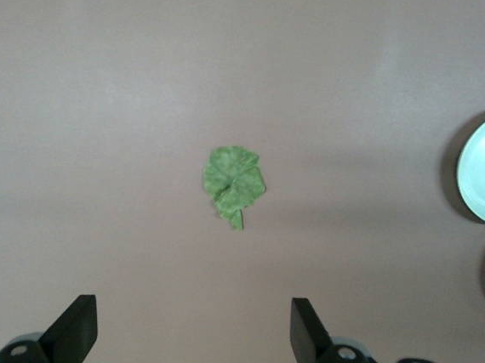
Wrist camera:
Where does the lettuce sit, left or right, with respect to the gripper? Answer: right
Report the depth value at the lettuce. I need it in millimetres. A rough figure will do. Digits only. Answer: 575
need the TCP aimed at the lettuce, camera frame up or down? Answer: up
